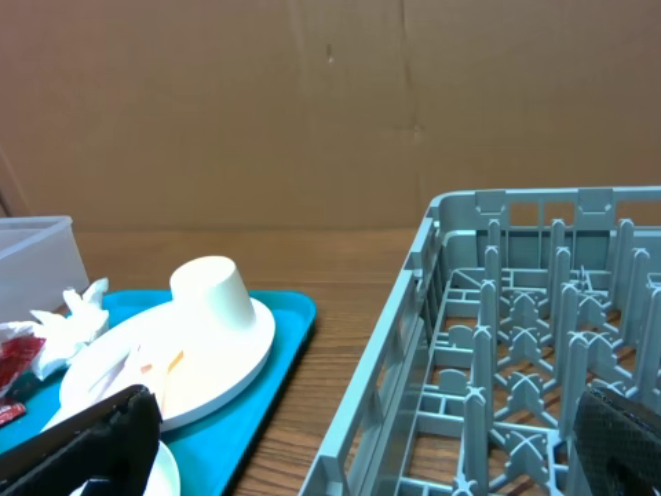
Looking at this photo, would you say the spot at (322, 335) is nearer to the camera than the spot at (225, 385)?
no

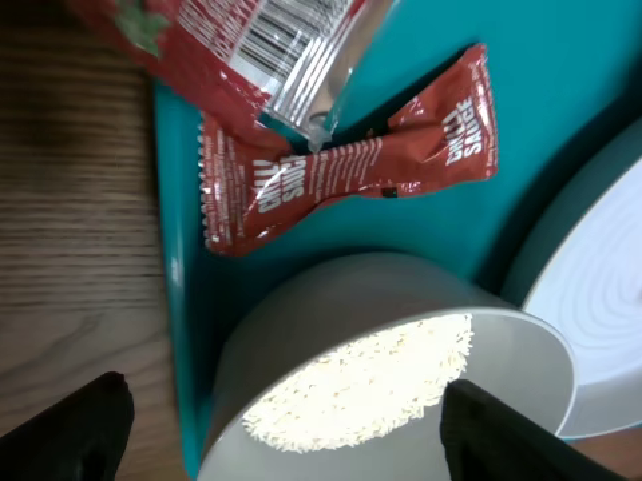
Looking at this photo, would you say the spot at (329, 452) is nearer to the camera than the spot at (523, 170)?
no

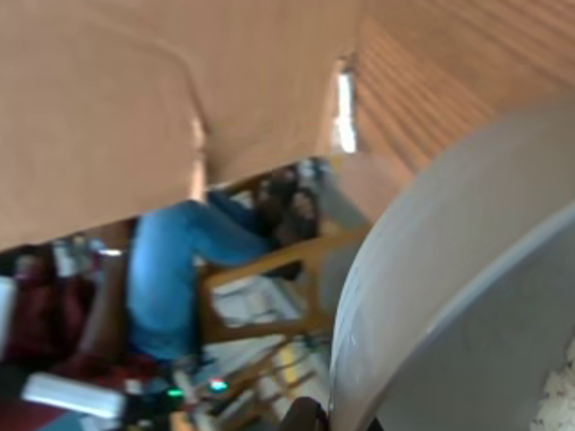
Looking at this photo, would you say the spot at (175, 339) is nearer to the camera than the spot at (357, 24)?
no

